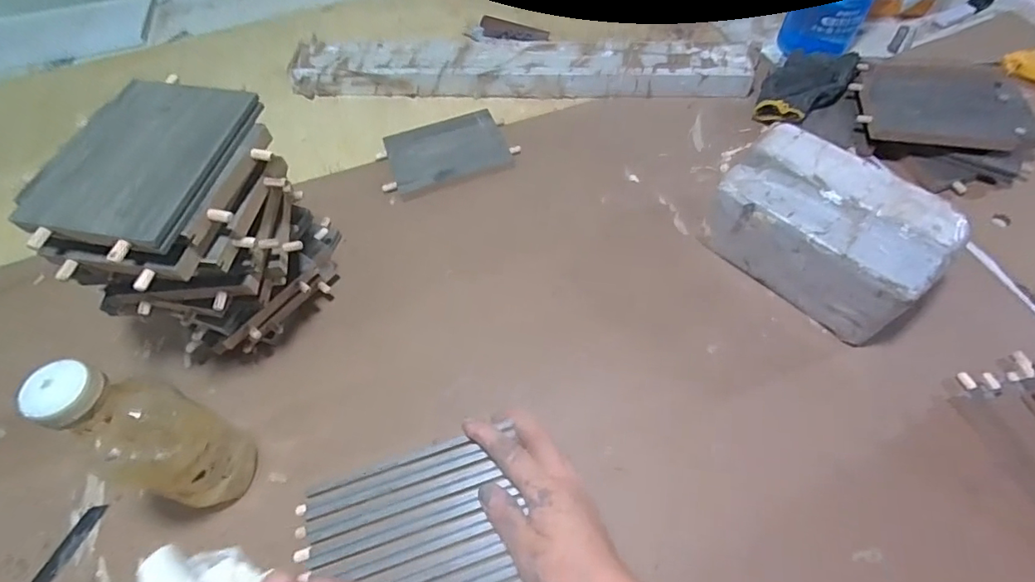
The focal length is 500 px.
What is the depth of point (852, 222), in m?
0.470
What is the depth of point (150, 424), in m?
0.360
